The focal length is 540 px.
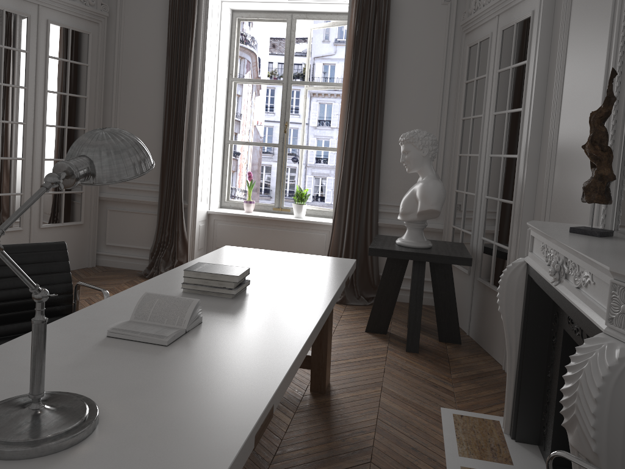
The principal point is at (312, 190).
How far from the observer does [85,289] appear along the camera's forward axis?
5046 mm

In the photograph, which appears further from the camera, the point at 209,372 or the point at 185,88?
the point at 185,88

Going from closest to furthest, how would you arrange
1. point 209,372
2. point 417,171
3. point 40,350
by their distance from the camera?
point 40,350, point 209,372, point 417,171

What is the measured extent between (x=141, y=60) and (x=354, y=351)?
3863 millimetres

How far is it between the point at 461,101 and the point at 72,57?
3892 millimetres

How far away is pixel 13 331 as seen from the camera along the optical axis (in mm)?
2346

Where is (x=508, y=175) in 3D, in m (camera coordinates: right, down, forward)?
(1.44, -0.11, 3.98)

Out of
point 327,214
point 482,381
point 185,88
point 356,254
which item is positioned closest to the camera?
point 482,381

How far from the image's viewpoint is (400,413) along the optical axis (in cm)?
303

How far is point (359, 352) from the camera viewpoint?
393 cm

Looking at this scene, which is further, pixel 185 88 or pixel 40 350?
pixel 185 88

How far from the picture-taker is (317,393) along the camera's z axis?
126 inches

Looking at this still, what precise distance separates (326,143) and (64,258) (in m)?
6.83

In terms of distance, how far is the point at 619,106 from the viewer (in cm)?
270

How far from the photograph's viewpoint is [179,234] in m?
5.70

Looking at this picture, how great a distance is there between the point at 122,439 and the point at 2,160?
4.51 m

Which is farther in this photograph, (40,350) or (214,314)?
(214,314)

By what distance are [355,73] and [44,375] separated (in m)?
4.52

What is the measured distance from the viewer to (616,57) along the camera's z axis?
2.91 metres

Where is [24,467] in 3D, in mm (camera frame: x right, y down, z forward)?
(-577, 554, 1080)

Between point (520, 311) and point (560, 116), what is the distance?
134cm

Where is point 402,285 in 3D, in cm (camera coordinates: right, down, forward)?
(91, 96, 544)

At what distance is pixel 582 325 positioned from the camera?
6.12 feet
